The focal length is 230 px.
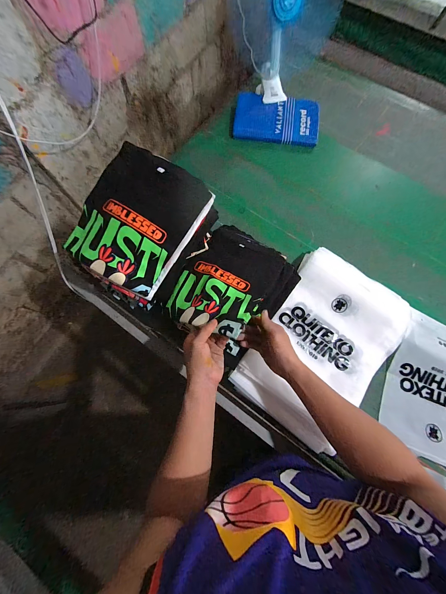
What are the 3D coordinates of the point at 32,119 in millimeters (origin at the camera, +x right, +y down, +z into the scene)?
(-754, -708, 901)

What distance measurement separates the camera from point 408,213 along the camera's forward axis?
2.346ft

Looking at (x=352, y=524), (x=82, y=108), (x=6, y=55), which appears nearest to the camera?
(x=352, y=524)

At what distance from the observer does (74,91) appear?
3.404 ft

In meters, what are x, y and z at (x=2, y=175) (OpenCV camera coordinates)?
(-0.892, -0.491, 0.921)

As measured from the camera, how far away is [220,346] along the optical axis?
447 millimetres

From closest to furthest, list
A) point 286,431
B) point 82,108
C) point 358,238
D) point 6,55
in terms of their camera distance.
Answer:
point 286,431 → point 358,238 → point 6,55 → point 82,108

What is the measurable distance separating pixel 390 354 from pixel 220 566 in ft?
1.770

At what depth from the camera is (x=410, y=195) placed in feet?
2.371

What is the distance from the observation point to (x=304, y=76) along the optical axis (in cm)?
89.1

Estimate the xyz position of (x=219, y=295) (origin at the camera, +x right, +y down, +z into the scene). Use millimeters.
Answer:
(-6, -4, 481)

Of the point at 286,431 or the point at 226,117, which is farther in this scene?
the point at 226,117

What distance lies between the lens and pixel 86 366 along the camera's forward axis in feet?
4.892

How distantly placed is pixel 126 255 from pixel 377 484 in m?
0.574

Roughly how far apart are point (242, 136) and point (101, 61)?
3.001 feet

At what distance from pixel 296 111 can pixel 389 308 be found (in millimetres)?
726

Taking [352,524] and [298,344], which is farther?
[298,344]

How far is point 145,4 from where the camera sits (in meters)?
1.144

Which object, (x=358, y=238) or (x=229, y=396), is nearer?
(x=229, y=396)

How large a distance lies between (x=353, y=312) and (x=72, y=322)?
5.567 ft

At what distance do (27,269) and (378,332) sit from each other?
156.7 centimetres

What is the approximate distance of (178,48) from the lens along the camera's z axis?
1427mm

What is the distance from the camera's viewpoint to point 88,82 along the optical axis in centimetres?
107.2
